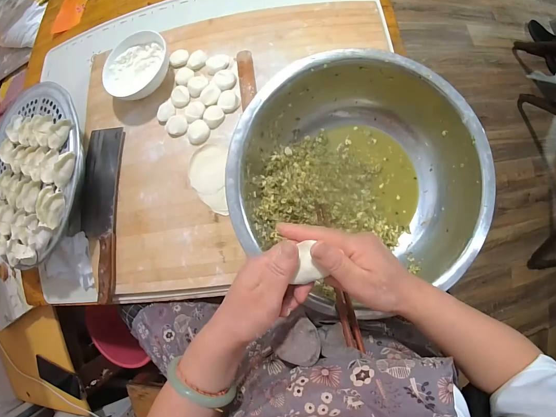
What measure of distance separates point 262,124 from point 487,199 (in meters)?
0.315

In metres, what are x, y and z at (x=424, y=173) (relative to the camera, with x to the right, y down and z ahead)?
(0.229, -0.057, 0.464)

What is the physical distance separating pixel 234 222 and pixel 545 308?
1.312 meters

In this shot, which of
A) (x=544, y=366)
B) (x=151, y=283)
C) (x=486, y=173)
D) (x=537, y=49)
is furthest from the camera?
(x=537, y=49)

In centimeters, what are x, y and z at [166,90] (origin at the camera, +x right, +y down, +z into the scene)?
(-20.4, -20.4, 51.4)

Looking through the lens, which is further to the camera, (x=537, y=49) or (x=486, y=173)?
(x=537, y=49)

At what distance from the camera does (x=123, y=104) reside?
52.9cm

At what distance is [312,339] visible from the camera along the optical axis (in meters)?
0.299

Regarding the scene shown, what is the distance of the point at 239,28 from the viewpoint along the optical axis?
51.6 centimetres

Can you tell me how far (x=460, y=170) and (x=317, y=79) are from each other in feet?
0.799

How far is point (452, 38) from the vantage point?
3.434 feet

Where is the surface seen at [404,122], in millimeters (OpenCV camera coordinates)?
(191, -134, 449)

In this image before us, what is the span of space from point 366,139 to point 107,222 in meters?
0.465

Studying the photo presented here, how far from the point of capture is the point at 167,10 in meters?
0.558

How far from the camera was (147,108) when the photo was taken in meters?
0.519

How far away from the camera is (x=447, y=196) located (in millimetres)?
428

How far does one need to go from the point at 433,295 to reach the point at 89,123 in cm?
64.1

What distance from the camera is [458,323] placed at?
0.249m

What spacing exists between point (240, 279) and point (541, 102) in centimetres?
127.3

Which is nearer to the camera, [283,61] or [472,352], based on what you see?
[472,352]

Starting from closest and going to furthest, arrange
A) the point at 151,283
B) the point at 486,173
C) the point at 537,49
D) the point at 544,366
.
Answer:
the point at 544,366
the point at 486,173
the point at 151,283
the point at 537,49

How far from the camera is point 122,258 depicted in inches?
20.64

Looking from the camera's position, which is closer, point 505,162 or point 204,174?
point 204,174
